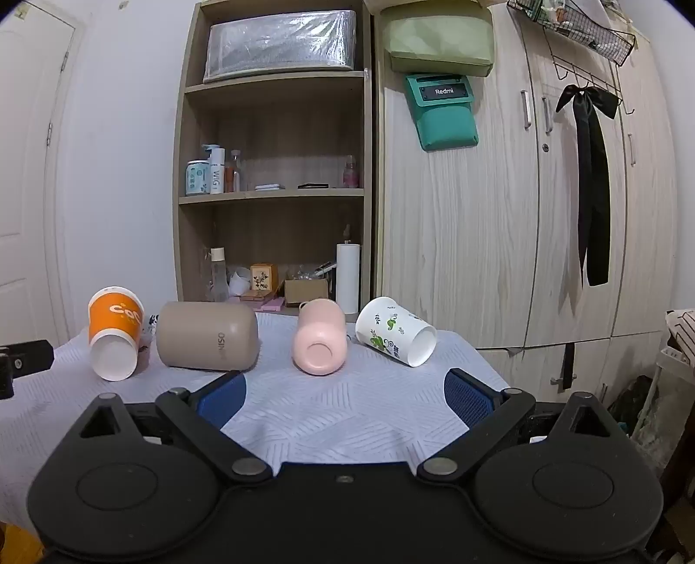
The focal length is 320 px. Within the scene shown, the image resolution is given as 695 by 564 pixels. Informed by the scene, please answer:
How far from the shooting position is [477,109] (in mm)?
587

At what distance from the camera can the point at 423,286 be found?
69.1cm

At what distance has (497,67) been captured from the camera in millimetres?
554

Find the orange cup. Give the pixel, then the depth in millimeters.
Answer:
(115, 334), 276 millimeters

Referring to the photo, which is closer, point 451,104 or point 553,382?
point 451,104

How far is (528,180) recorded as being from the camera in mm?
625

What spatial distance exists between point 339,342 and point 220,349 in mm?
122

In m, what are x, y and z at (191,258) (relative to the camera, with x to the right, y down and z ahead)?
(-0.413, -0.111, 0.788)

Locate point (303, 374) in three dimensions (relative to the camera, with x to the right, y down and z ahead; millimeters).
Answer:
(-45, 79, 335)

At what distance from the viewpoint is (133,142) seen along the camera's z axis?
0.956 meters

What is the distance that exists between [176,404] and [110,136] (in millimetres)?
1449

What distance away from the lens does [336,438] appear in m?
0.232

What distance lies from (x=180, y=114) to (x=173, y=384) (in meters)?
0.700

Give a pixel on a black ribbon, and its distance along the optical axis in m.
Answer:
(591,174), 0.516 m

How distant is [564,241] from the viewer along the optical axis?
2.168 ft

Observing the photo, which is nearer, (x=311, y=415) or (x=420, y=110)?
(x=311, y=415)

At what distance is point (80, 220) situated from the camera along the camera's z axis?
1006mm

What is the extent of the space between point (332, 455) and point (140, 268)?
1.196 meters

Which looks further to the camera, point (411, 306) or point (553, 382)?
point (553, 382)

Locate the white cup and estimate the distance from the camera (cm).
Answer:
(395, 332), 35.9 cm

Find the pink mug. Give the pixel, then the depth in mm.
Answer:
[319, 343], 323 mm

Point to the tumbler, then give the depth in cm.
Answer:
[206, 336], 30.4 cm

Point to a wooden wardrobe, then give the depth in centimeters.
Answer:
(521,195), 63.6 centimeters
